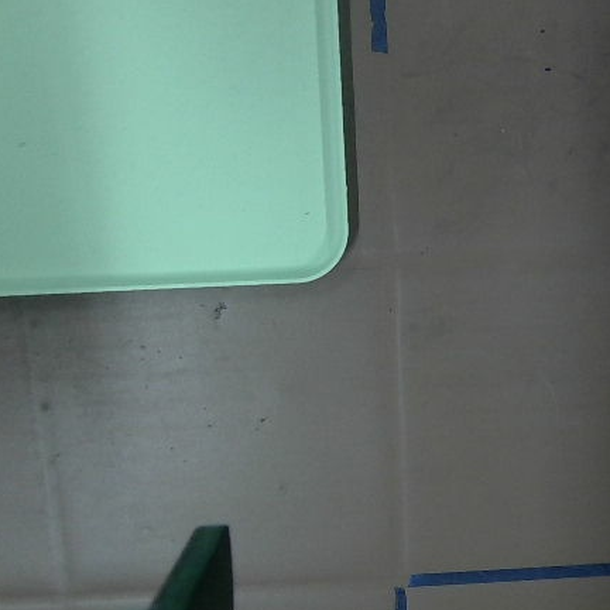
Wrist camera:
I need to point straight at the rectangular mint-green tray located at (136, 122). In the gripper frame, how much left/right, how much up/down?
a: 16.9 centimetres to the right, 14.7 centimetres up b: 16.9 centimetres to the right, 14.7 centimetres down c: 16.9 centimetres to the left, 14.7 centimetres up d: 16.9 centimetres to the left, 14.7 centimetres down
c
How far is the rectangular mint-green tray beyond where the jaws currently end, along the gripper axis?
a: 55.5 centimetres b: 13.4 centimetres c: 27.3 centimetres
c
